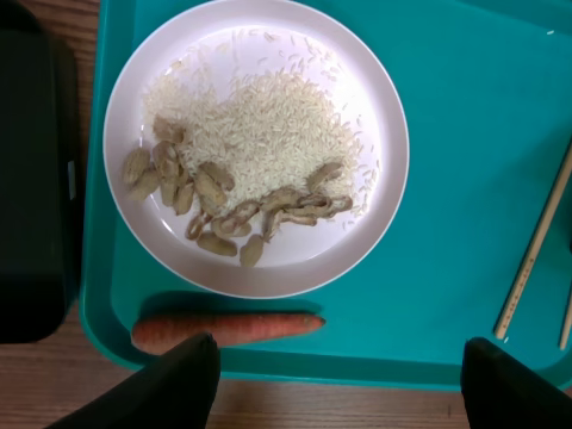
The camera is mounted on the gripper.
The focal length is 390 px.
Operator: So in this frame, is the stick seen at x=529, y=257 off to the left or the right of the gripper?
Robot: right
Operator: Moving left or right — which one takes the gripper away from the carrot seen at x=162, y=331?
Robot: right
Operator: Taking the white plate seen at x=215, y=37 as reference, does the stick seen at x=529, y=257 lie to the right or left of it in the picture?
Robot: right
